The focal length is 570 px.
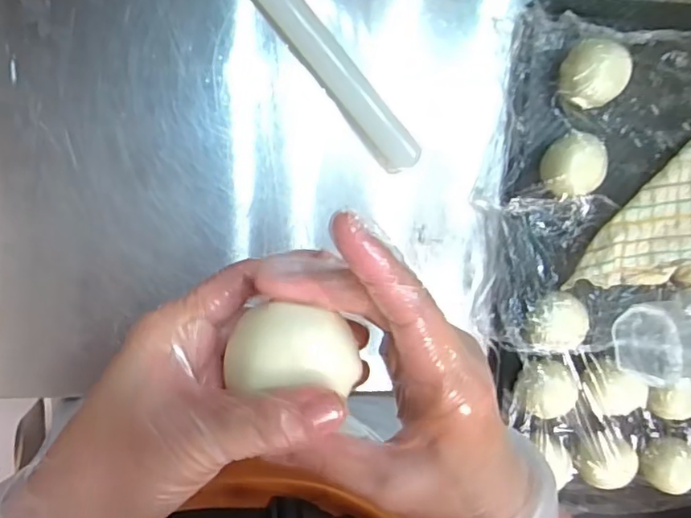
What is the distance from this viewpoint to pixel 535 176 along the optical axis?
49.8 centimetres

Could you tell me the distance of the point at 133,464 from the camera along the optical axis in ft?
0.58

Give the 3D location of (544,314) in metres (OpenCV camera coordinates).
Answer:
(0.164, 0.049, 0.480)

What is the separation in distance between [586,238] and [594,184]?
0.145 ft

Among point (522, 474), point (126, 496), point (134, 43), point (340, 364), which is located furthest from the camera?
point (134, 43)

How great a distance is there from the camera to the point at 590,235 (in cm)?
49.1

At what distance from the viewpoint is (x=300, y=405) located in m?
0.19

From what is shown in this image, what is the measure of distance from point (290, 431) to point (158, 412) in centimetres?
4.5

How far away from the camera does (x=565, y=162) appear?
475mm

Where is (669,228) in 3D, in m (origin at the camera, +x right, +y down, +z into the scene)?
(0.272, -0.022, 0.502)

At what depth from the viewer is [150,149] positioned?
443mm

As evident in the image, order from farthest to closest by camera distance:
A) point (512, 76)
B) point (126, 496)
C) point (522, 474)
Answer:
point (512, 76)
point (522, 474)
point (126, 496)

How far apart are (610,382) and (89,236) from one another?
0.46 meters

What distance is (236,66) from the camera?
0.45 meters

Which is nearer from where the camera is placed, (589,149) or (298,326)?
(298,326)

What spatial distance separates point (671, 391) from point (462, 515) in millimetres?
388

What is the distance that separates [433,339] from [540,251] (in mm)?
334

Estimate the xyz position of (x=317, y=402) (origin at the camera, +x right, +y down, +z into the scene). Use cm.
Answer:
(-1.0, 4.9, 18.7)

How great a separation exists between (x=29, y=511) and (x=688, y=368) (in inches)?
20.65

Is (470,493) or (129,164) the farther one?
(129,164)

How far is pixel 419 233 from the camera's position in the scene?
19.57 inches

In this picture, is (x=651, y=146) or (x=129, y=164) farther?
(x=651, y=146)

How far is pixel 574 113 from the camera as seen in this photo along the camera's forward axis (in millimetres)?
477
